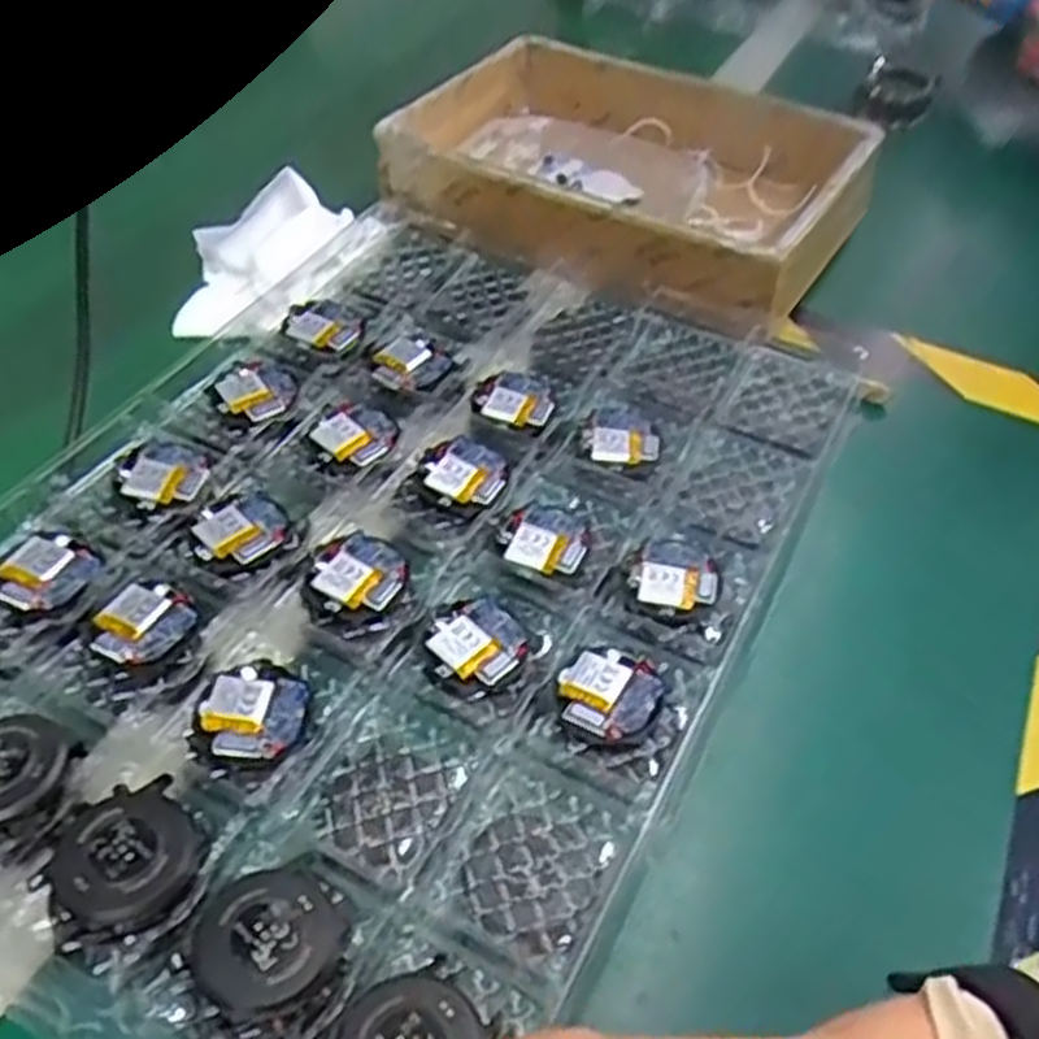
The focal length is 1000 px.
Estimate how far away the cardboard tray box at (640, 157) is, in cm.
62.2
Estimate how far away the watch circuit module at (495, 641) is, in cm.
40.2
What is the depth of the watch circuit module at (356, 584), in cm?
41.8
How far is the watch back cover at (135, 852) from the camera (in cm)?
32.9
